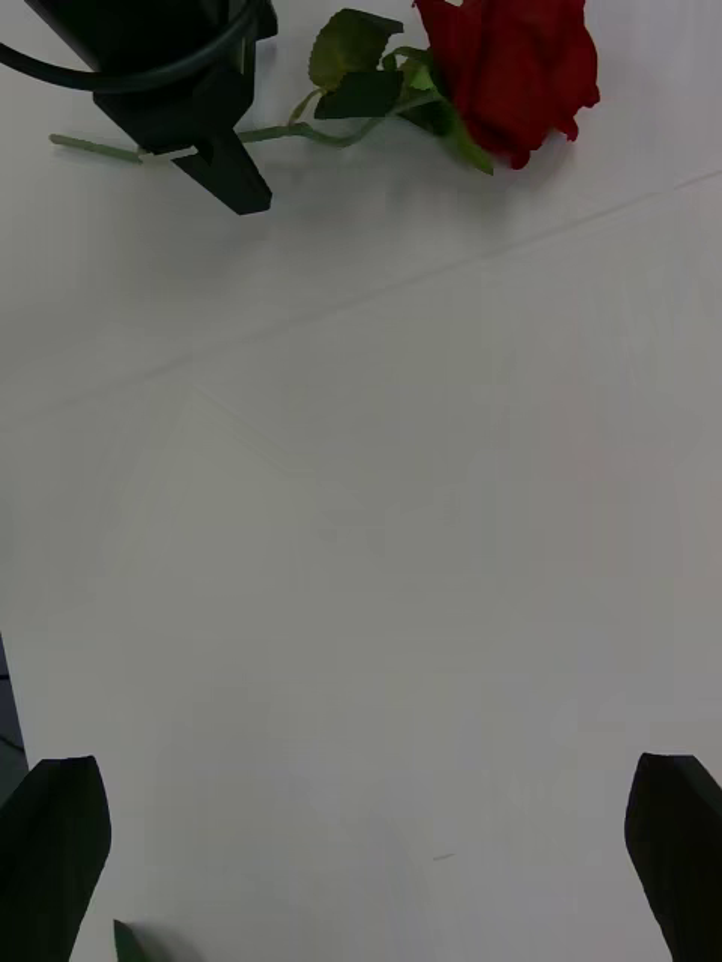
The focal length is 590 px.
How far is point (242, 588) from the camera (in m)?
0.323
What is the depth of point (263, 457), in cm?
32.1
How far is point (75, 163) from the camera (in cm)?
35.6
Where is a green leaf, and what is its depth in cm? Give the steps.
Location: (346, 41)
Edges: (322, 28), (376, 66)
Size in the image = sqrt((376 - 322)^2 + (66 - 28)^2) = 66 px
Physical size: about 3.1 cm
Depth = focal length * physical size / size in the image = 590 * 3.1 / 66 = 27.7 cm
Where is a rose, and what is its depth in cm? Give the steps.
Location: (507, 75)
Edges: (445, 84), (596, 84)
Size in the image = 596 - 445 = 151 px
Physical size: about 6.5 cm
Depth = focal length * physical size / size in the image = 590 * 6.5 / 151 = 25.4 cm
